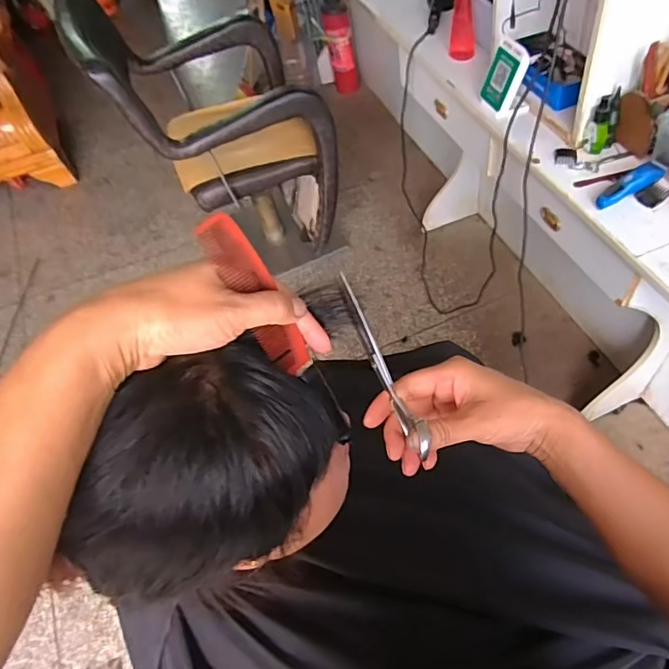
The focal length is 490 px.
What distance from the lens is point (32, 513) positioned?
0.25 meters

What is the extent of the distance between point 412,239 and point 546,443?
1.83m

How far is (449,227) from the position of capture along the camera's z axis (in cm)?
209.4

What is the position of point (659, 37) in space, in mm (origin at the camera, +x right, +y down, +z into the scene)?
(667, -600, 979)

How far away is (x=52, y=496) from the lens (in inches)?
10.21

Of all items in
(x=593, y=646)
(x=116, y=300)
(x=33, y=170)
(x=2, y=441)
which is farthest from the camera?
(x=33, y=170)

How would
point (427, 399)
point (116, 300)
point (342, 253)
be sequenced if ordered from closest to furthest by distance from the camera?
point (116, 300) → point (427, 399) → point (342, 253)

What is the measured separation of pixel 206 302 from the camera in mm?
286

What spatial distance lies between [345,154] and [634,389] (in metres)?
1.65

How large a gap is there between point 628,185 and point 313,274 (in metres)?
1.35

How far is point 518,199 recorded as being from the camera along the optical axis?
1217 mm

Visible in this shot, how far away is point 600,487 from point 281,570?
288 mm

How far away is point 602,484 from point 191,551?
10.81 inches

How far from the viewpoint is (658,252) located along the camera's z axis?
86.8cm

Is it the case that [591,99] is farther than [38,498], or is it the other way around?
[591,99]

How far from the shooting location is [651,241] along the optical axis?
35.00 inches

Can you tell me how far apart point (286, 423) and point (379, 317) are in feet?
5.57

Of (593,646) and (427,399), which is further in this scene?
(593,646)

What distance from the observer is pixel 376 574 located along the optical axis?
464 millimetres

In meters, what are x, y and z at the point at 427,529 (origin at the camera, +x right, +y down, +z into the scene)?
(0.104, 0.217, 0.510)

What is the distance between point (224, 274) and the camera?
0.30 meters

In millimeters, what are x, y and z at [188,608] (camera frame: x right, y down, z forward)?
(-128, 251, 447)

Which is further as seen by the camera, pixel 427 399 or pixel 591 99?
pixel 591 99
